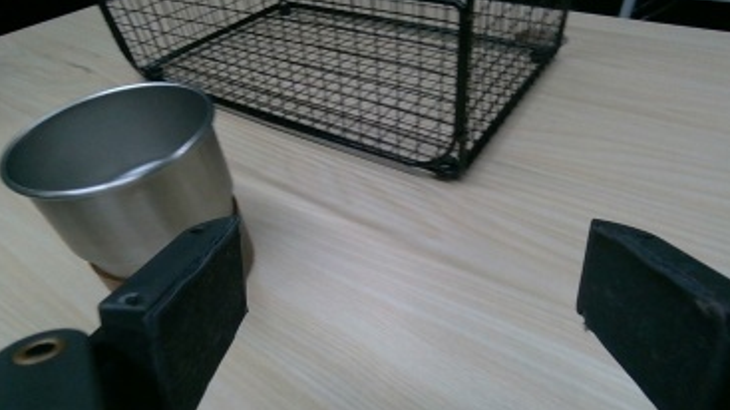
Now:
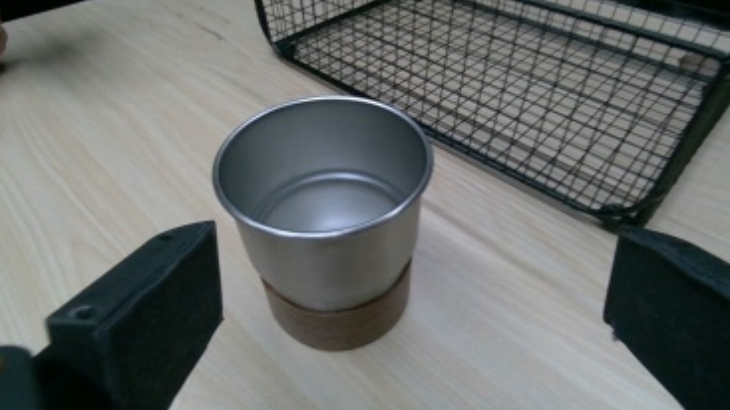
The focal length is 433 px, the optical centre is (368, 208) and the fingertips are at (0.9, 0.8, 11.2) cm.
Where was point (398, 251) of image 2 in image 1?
[201, 191]
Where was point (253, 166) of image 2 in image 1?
[68, 161]
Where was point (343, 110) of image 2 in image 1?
[148, 96]
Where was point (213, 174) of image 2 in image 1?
[1, 165]
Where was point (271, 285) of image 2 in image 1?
[100, 267]
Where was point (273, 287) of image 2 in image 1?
[102, 269]
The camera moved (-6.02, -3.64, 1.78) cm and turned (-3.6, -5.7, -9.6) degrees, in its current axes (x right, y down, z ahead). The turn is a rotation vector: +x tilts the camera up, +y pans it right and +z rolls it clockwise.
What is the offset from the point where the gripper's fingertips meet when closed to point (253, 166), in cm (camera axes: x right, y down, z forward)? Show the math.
Match in image 1: (68, 161)
Lens distortion: small
Corrected for the turn = (68, 161) rotated by (3.6, 5.7, 9.6) degrees = (138, 93)
Disparity in x = 138 − 253 = -115 px
Pixels from centre = 138 − 368 = -230 px
Depth = (focal length × move right − pixels from centre × move ahead) / disparity = (433 × (-6.02) − (-230) × 1.78) / (-115) = (-2606.66 − (-409.4)) / (-115) = -2197.26 / (-115) = 19.1 cm
Right of the camera = (x − centre x) × depth / focal length = (253 − 368) × 19.1 / 433 = -5.1 cm
Down from the camera = (y − centre y) × depth / focal length = (166 − 208) × 19.1 / 433 = -1.9 cm
Offset = (right, down, depth) − fingertips = (-5.1, -1.9, 19.1) − (0.9, 0.8, 11.2) = (-6.0, -2.7, 7.9) cm
If I closed now, would that point be between the fingertips? no
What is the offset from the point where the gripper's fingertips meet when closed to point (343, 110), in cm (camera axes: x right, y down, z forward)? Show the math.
Match in image 1: (148, 96)
Lens distortion: small
Corrected for the turn = (148, 96) rotated by (3.6, 5.7, 9.6) degrees = (219, 41)
Disparity in x = 219 − 343 = -124 px
Pixels from centre = 219 − 368 = -149 px
Depth = (focal length × move right − pixels from centre × move ahead) / disparity = (433 × (-6.02) − (-149) × 1.78) / (-124) = (-2606.66 − (-265.22)) / (-124) = -2341.44 / (-124) = 18.9 cm
Right of the camera = (x − centre x) × depth / focal length = (343 − 368) × 18.9 / 433 = -1.1 cm
Down from the camera = (y − centre y) × depth / focal length = (110 − 208) × 18.9 / 433 = -4.3 cm
Offset = (right, down, depth) − fingertips = (-1.1, -4.3, 18.9) − (0.9, 0.8, 11.2) = (-2.0, -5.1, 7.7) cm
If I closed now, would that point be between the fingertips? no
